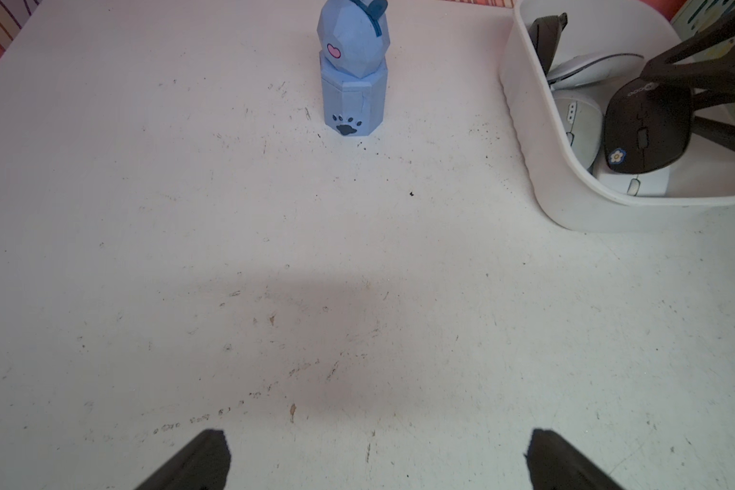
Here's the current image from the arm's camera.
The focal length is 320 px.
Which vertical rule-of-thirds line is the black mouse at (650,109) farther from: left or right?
left

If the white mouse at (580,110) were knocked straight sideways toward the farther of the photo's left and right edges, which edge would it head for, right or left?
left

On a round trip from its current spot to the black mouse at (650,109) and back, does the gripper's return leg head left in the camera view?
yes

